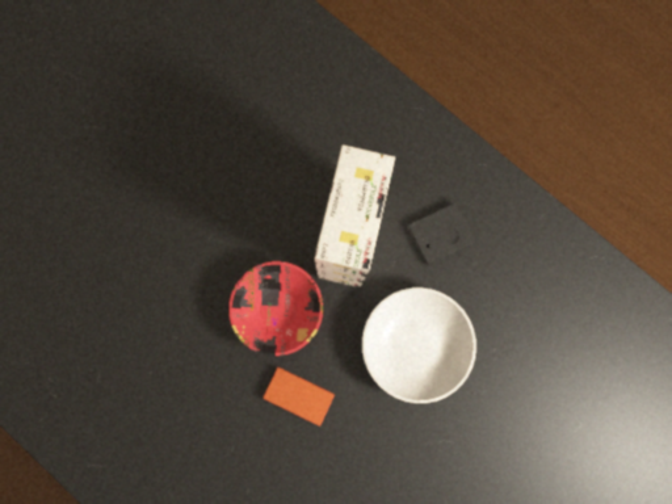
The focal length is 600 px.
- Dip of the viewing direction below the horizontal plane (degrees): 81°
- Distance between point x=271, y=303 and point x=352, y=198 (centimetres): 26 centimeters
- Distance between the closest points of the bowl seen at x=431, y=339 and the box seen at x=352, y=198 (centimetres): 4 centimeters
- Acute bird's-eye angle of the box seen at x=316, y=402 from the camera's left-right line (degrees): 25°
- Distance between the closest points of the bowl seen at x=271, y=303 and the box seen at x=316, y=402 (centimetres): 3 centimeters
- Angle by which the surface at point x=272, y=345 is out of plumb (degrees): 41°
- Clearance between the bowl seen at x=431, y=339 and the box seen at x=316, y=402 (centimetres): 6 centimeters
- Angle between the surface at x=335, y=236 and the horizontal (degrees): 0°
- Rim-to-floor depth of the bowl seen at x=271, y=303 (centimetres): 4 centimeters
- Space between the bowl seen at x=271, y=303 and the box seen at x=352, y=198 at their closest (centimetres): 1 centimeter
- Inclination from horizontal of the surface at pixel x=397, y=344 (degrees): 1°
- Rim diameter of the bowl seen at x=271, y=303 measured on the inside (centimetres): 12 centimeters
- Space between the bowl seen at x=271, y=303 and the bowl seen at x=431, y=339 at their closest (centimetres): 6 centimeters
